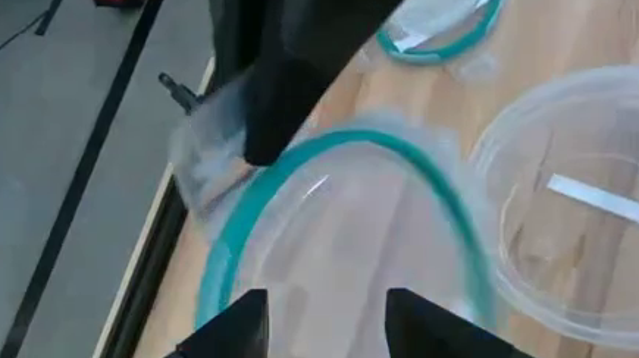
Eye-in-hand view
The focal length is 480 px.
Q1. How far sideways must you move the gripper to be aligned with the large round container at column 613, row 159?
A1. right: 0.214 meters

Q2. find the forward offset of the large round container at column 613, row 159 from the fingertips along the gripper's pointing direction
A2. about 0.228 meters

